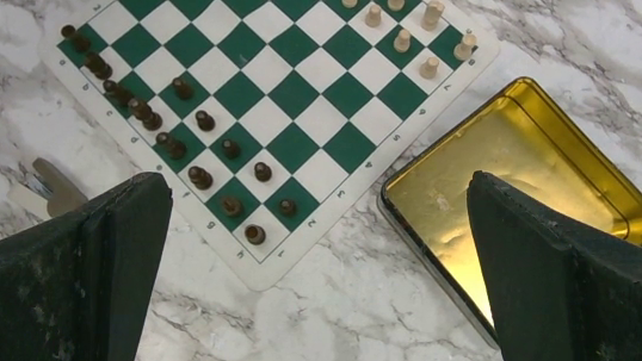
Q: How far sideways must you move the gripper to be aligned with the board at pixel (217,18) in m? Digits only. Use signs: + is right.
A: -0.112
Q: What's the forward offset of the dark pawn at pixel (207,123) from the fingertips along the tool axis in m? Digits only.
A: 0.223
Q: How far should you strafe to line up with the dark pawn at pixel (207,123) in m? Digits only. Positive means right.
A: -0.112
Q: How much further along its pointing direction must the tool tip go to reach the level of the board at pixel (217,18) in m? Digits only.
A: 0.332
